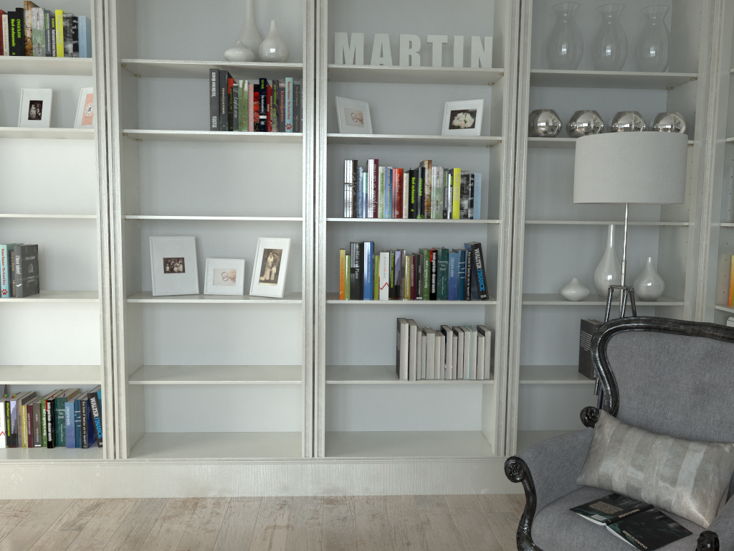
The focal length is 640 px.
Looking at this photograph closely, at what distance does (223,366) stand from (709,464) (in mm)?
2347

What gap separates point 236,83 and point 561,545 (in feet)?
8.16

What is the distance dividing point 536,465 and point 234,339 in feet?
6.03

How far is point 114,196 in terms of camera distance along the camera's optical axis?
9.89 feet

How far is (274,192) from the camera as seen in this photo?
3419 mm

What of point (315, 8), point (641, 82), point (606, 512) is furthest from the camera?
point (641, 82)

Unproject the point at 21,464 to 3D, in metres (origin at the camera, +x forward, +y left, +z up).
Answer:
(3.10, 1.69, -0.92)

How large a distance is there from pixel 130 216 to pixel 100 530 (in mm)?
1439

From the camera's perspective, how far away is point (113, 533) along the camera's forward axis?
9.18 feet

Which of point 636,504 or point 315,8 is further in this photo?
point 315,8

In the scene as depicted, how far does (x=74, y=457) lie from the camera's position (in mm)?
3140

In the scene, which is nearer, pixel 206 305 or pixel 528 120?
pixel 528 120

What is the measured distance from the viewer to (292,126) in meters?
3.09

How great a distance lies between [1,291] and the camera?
10.2 ft

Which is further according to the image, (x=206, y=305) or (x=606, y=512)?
(x=206, y=305)

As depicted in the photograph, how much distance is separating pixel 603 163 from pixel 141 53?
2372mm

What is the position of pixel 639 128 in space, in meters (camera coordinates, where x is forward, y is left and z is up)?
(3.15, -1.35, 0.73)

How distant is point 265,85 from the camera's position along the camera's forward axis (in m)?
3.04

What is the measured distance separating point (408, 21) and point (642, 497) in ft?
8.29

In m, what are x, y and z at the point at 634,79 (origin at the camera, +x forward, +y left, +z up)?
(3.24, -1.37, 1.00)

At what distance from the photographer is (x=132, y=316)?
3.27 metres

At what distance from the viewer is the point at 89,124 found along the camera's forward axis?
3.15 m

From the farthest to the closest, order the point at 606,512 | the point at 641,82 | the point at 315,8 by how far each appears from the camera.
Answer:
the point at 641,82 → the point at 315,8 → the point at 606,512
